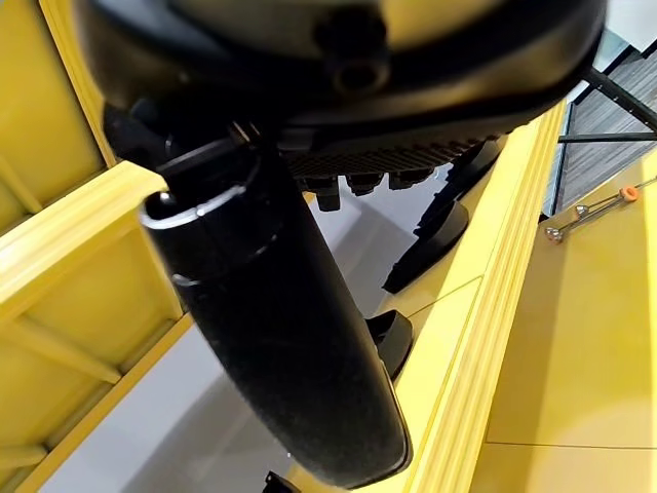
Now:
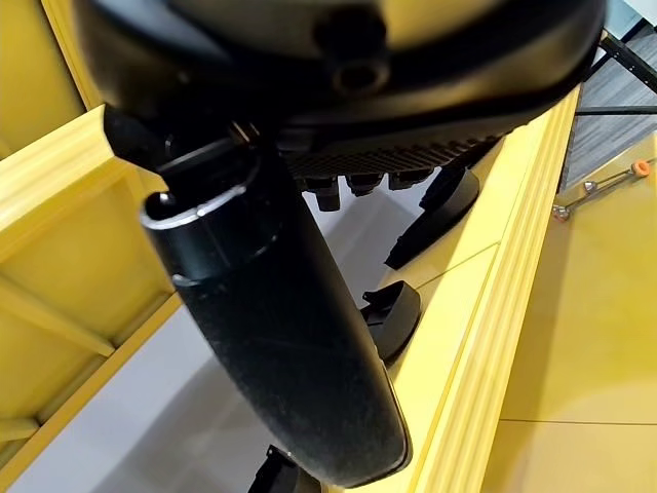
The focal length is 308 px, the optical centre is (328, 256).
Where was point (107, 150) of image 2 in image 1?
[121, 202]
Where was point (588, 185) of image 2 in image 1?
[580, 209]
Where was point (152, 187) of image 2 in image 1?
hidden
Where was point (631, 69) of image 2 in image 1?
[615, 99]
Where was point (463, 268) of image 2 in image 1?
[450, 299]
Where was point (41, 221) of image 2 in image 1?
[62, 268]
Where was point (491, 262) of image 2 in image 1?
[474, 295]
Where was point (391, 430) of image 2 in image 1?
on the gripper
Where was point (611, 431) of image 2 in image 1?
[604, 456]
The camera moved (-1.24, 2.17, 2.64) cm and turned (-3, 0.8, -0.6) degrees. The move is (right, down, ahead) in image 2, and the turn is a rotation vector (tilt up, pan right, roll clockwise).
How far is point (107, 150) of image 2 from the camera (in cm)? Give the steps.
Match in image 1: (121, 202)
Lens distortion: small
Without the rotation = (121, 202) rotated by (3, -0.8, 0.6) degrees = (113, 182)
Shift in y = 182 - 150 = 32 px
Pixels from centre = 182 - 256 = -74 px
Depth = (focal length * move down - pixels from centre * move ahead) / shift = (308 * 2.17 - (-74) * 2.64) / 32 = (668.36 - (-195.36)) / 32 = 863.72 / 32 = 27.0 cm
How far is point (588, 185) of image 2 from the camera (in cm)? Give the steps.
Match in image 1: (580, 209)
Lens distortion: small
Without the rotation = (580, 209) rotated by (3, -0.8, 0.6) degrees = (576, 196)
Shift in x = 576 - 588 = -12 px
Pixels from centre = 576 - 328 = 248 px
Depth = (focal length * move right - pixels from centre * move ahead) / shift = (308 * (-1.24) - 248 * 2.64) / (-12) = (-381.92 - 654.72) / (-12) = -1036.64 / (-12) = 86.4 cm
